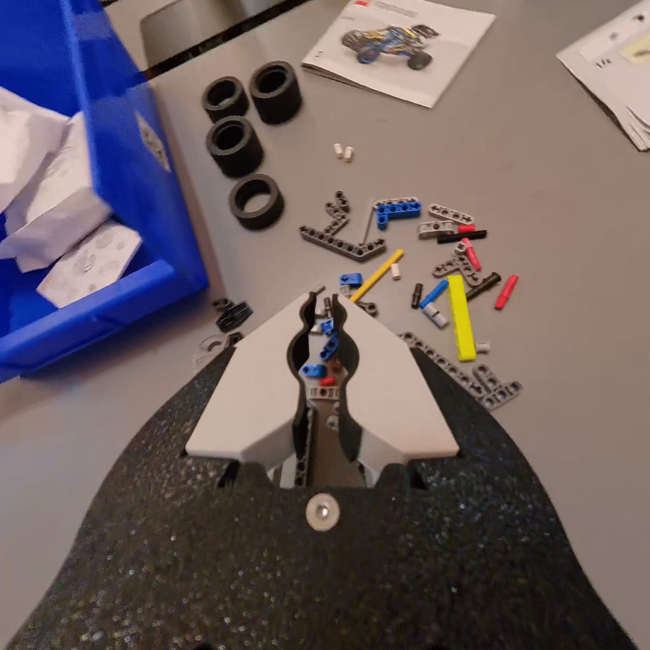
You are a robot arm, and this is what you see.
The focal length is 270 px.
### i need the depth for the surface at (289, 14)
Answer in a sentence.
Along the camera's viewing axis, the surface at (289, 14) is 11.1 inches out.

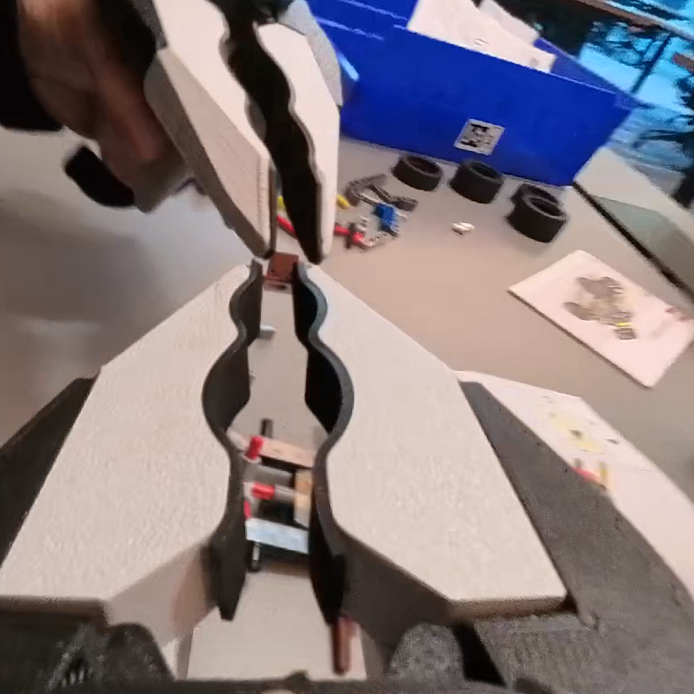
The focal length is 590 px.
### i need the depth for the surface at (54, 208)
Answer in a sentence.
Along the camera's viewing axis, the surface at (54, 208) is 12.0 inches out.

